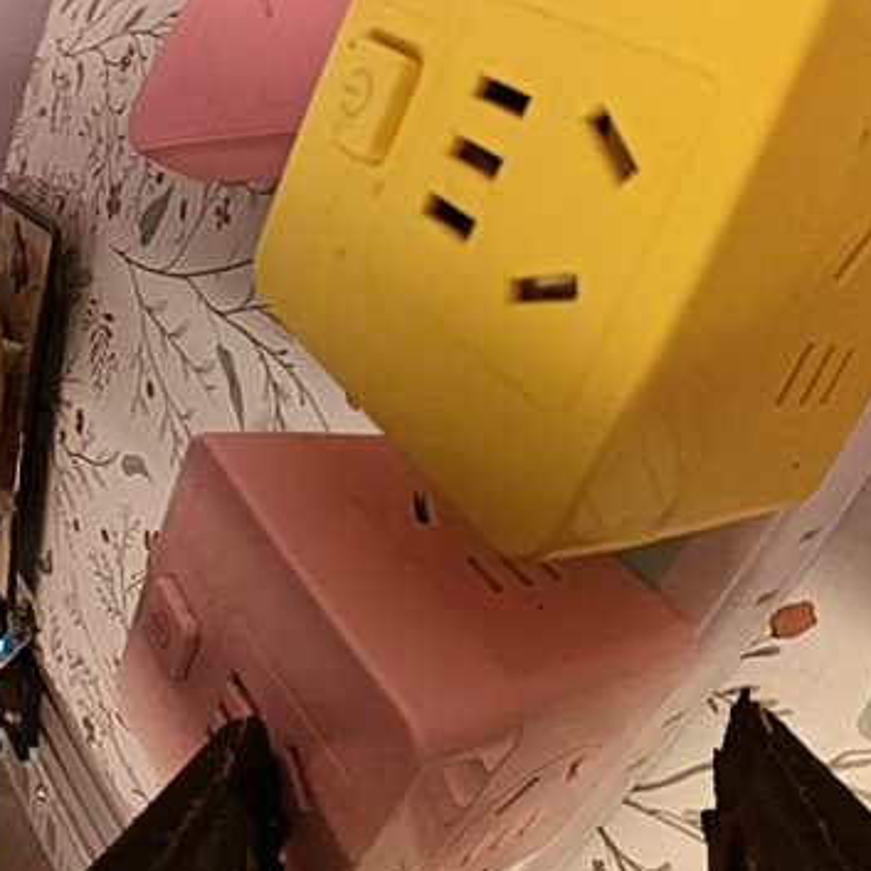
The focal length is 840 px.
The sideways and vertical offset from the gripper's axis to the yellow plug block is 1.0cm to the right and 6.9cm up.
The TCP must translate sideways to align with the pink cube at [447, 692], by 0.6cm to the left.
